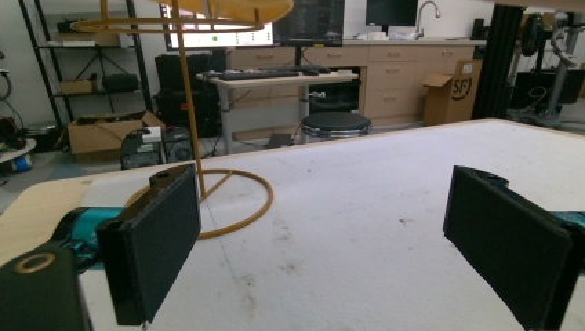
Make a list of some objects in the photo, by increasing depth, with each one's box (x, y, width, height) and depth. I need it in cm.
1. white desk: [0, 120, 585, 211], 27.4 cm
2. black round stool: [301, 112, 72, 27], 128.1 cm
3. computer monitor: [160, 4, 113, 47], 163.5 cm
4. black keyboard: [217, 70, 81, 10], 164.3 cm
5. black keyboard: [259, 65, 72, 8], 188.1 cm
6. computer monitor: [273, 0, 72, 47], 188.6 cm
7. white desk: [210, 72, 147, 82], 196.5 cm
8. cardboard box: [58, 110, 108, 53], 220.5 cm
9. cardboard box: [57, 32, 63, 15], 247.3 cm
10. cardboard box: [61, 80, 34, 14], 247.7 cm
11. black metal shelf: [19, 0, 134, 128], 253.5 cm
12. cardboard box: [424, 61, 58, 65], 273.6 cm
13. wooden cabinet: [228, 41, 247, 85], 291.2 cm
14. computer monitor: [509, 70, 76, 40], 324.1 cm

